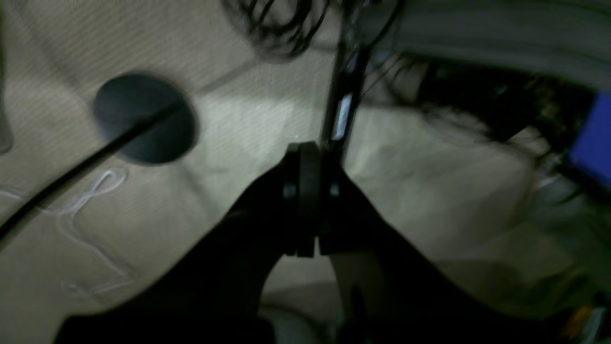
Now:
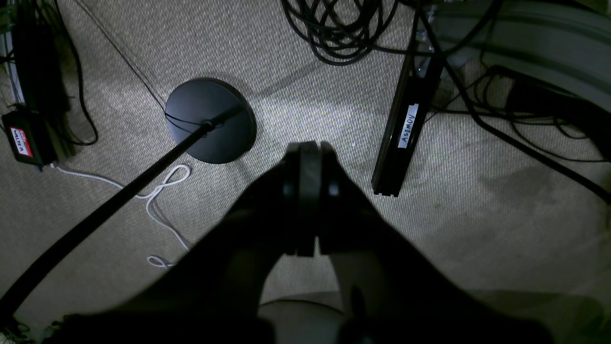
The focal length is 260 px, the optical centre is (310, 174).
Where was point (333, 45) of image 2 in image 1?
[272, 42]
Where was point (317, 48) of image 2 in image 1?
[257, 45]
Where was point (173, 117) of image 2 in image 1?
[104, 114]
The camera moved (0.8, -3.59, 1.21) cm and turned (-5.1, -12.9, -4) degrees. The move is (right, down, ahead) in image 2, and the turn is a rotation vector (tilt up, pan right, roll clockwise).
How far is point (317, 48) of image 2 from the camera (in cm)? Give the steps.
Same point in image 1: (257, 45)
Lens distortion: small
Corrected for the turn = (257, 45) rotated by (5.1, 12.9, 4) degrees = (325, 16)
Disparity in y = 16 - 48 = -32 px
Pixels from centre = 16 - 174 = -158 px
Depth = (focal length · move down - pixels from centre · move ahead) / disparity = (260 · (-3.59) - (-158) · 1.21) / (-32) = (-933.4 - (-191.18)) / (-32) = -742.22 / (-32) = 23.2 cm
